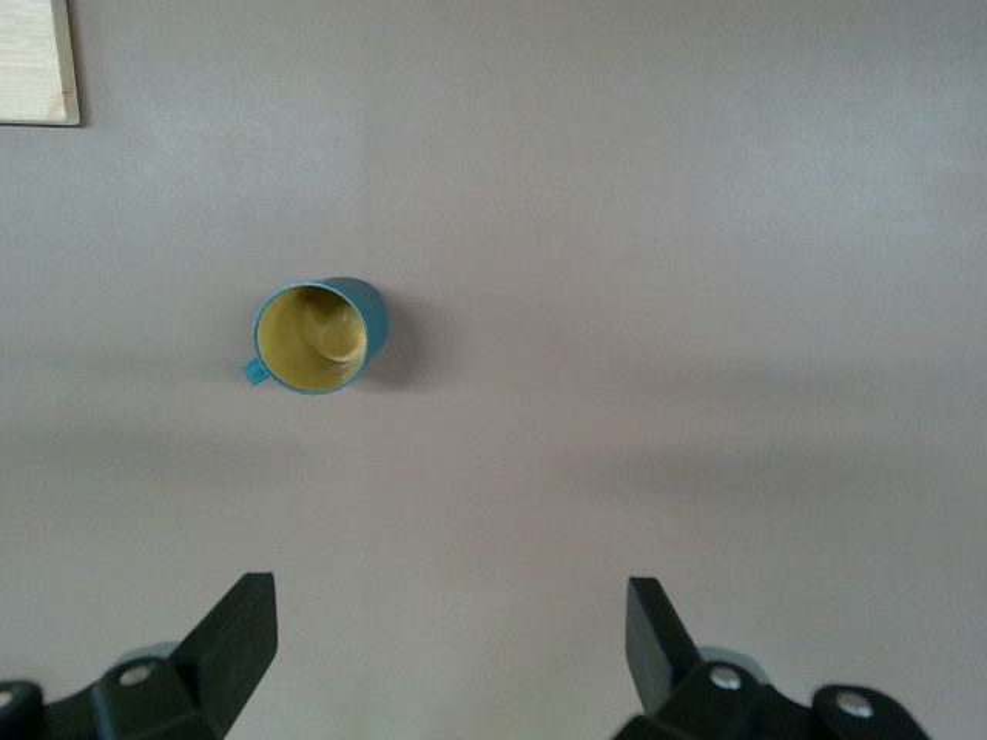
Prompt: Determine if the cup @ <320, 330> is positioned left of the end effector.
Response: yep

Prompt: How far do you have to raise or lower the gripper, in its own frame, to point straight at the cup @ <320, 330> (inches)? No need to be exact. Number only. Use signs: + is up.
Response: 2

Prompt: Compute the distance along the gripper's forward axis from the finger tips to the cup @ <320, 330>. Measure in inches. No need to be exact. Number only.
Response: 14

